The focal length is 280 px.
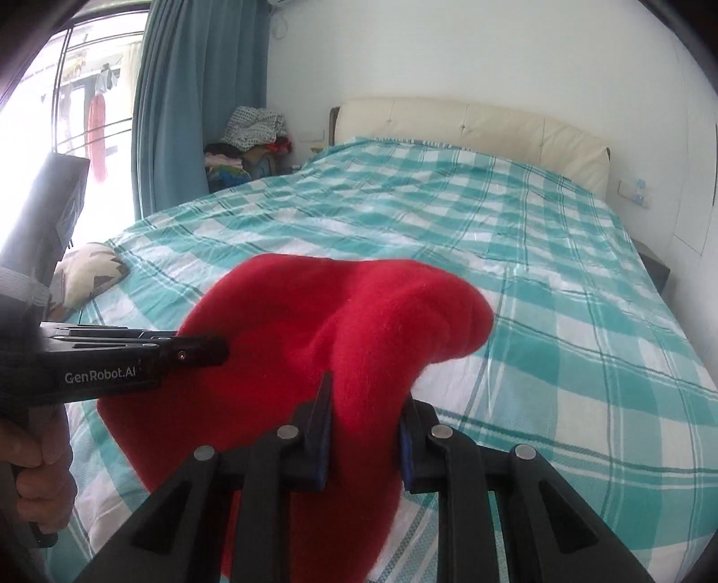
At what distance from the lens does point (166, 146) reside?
1188 mm

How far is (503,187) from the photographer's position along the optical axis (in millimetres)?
983

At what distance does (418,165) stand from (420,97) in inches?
21.75

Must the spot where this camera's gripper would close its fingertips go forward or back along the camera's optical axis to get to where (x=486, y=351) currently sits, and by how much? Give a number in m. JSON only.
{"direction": "forward", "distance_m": 0.158}

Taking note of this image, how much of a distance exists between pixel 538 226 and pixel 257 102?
2.331 metres

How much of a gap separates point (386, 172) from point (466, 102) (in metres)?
0.667

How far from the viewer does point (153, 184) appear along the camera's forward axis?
1.268m

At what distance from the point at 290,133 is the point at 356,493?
2371mm

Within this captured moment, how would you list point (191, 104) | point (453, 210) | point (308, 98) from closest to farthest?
point (453, 210)
point (191, 104)
point (308, 98)

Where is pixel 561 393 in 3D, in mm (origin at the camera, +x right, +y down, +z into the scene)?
(218, 93, 236)

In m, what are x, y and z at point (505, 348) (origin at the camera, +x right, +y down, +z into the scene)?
(0.168, 0.047, 0.293)

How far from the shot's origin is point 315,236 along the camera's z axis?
0.596 meters

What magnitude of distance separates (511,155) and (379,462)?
4.810 feet

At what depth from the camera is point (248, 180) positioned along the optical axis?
5.887 ft

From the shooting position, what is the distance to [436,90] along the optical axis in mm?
1208

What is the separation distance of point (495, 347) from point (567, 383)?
0.336 ft

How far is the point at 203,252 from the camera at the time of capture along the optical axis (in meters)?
0.528

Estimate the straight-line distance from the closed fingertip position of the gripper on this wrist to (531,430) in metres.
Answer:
0.194

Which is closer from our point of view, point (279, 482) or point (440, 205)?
point (279, 482)

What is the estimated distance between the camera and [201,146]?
1406 mm

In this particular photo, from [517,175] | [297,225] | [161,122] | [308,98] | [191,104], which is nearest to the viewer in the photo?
[297,225]

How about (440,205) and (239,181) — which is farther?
(239,181)

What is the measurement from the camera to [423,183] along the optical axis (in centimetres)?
105.6

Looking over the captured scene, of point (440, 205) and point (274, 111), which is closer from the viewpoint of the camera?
point (440, 205)

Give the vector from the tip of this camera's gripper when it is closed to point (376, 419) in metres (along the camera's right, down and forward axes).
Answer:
(0.003, -0.002, -0.049)

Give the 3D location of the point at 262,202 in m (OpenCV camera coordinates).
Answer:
(-0.344, -0.364, 0.855)

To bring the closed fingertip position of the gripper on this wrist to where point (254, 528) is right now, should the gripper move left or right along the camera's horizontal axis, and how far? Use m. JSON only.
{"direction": "left", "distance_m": 0.023}
